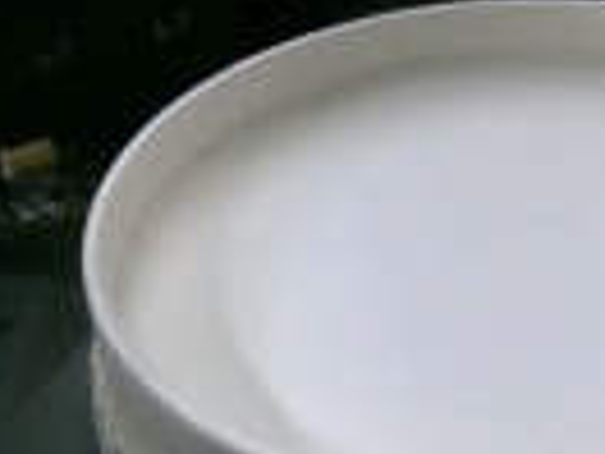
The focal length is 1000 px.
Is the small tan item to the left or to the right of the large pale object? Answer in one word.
Left
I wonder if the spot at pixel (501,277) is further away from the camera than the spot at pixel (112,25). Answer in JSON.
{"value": false}
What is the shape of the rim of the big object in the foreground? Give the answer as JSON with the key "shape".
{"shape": "round"}
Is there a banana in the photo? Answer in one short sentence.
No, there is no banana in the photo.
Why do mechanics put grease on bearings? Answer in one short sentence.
Grease reduces friction and wear so the bearings turn smoothly.
